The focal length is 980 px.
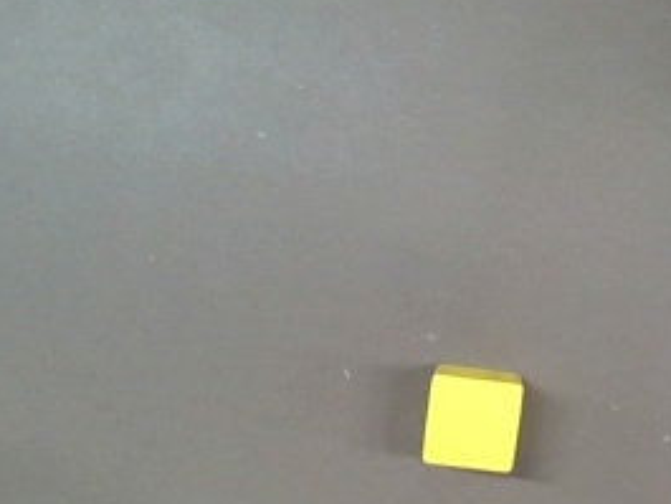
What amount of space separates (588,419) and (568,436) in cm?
1.6

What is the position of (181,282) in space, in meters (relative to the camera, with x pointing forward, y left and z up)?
(0.598, 0.087, -0.019)

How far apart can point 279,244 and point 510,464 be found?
185mm

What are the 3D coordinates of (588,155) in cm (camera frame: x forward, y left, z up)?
(55.7, -14.4, 5.6)

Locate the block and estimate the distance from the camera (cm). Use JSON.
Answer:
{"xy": [474, 421], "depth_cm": 51.7}

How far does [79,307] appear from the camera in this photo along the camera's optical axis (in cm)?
60.9

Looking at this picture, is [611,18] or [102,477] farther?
[102,477]

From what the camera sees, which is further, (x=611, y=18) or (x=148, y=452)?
(x=148, y=452)

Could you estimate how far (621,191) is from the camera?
55.3 cm

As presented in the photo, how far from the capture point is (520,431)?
1.847ft

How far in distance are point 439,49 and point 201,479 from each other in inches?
11.29

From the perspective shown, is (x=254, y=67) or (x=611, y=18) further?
(x=254, y=67)

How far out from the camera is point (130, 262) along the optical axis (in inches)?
23.78

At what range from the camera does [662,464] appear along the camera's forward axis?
54.8cm

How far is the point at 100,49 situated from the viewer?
0.61 m

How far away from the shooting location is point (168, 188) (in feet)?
1.97

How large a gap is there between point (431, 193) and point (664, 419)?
18.9cm

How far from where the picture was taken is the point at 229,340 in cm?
59.4
